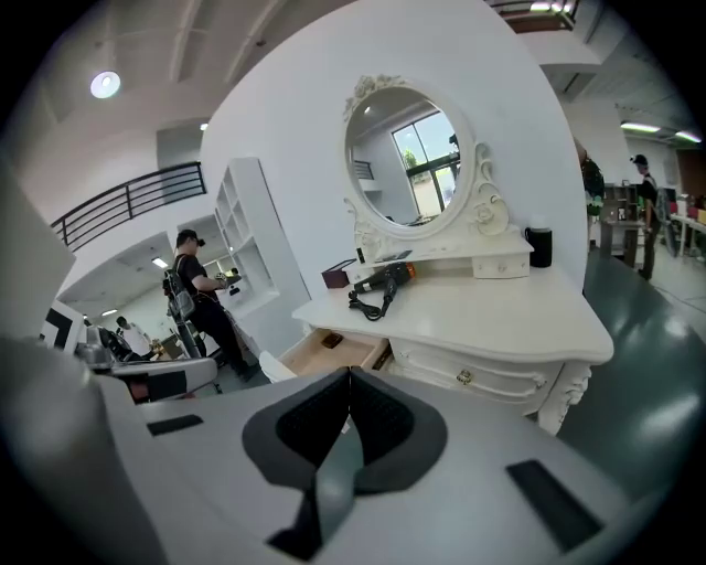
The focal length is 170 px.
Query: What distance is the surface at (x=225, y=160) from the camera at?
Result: The z-distance from the camera to the surface at (x=225, y=160) is 1425 mm.
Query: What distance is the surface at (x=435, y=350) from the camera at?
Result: The z-distance from the camera to the surface at (x=435, y=350) is 328 mm.
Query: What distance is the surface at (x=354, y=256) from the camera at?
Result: The z-distance from the camera to the surface at (x=354, y=256) is 919 mm.
